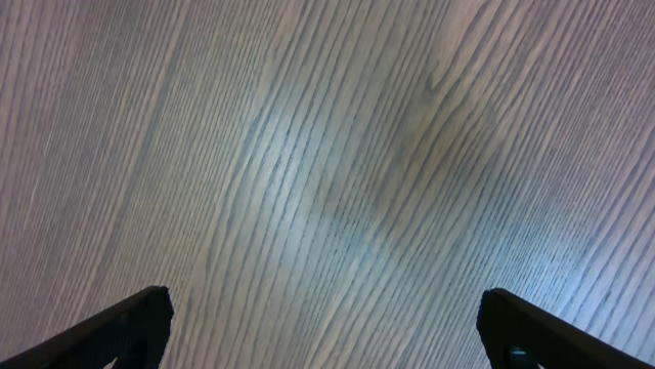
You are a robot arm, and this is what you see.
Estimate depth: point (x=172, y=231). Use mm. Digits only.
293

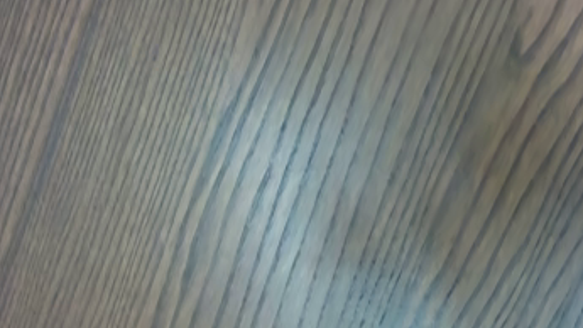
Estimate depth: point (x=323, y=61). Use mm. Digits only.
275

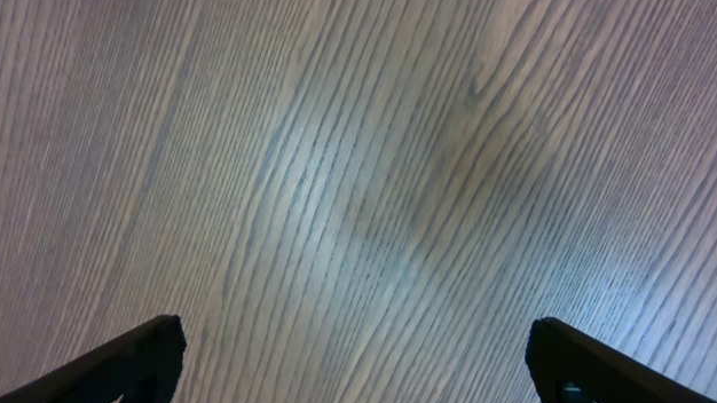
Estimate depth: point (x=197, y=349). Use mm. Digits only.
299

